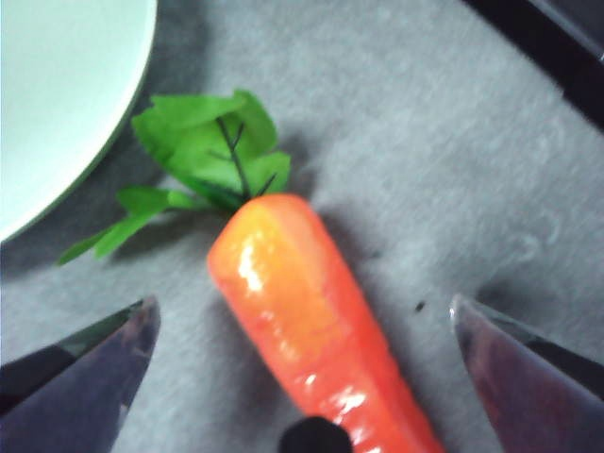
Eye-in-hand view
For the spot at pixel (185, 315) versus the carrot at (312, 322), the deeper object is the spot at pixel (185, 315).
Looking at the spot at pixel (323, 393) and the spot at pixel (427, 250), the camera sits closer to the spot at pixel (323, 393).
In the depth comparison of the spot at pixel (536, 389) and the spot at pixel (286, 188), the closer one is the spot at pixel (536, 389).
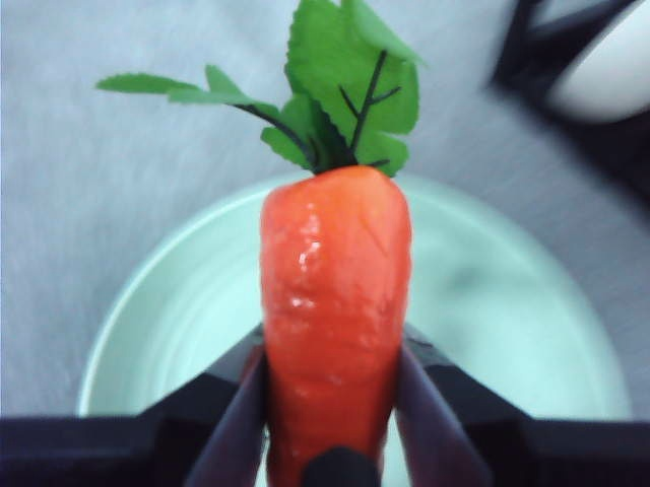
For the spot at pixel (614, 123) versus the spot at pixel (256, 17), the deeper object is the spot at pixel (256, 17).
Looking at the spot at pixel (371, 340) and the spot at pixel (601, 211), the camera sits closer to the spot at pixel (371, 340).
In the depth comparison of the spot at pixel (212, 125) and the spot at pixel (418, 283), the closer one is the spot at pixel (418, 283).
